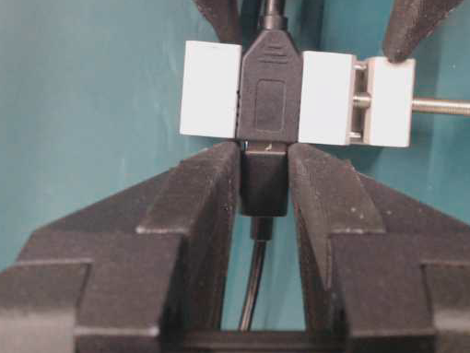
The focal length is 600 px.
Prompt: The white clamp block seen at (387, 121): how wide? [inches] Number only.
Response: 0.4

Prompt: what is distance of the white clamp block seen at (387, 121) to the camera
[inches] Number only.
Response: 6.3

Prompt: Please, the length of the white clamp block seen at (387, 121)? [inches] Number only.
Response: 0.9

